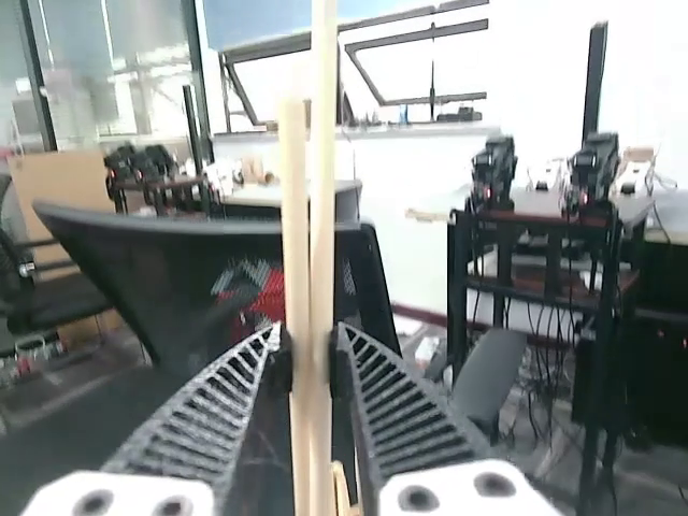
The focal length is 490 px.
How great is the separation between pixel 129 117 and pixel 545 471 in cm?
256.5

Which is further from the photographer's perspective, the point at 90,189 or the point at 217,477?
the point at 90,189

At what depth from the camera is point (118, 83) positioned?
2.624 metres

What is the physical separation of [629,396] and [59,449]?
1498mm

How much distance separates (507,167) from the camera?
115.8 centimetres

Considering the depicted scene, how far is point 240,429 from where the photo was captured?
89 millimetres

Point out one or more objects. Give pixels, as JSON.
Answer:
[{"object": "chopstick", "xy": [324, 162]}]

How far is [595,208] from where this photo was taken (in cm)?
98.6

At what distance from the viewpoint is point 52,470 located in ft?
1.586

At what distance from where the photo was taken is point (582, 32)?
1628mm

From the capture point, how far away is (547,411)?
5.327ft

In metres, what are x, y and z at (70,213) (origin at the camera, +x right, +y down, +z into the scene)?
(-0.297, -0.043, 0.543)

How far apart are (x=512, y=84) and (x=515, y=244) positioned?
0.875 m

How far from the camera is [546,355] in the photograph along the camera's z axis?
1.728 meters

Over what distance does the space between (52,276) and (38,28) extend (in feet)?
3.971

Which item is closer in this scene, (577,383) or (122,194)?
(577,383)

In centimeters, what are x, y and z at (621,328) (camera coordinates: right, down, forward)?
(67.4, 18.2, 116.2)

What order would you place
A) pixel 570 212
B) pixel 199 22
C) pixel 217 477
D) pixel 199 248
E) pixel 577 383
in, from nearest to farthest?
pixel 217 477, pixel 199 248, pixel 570 212, pixel 577 383, pixel 199 22
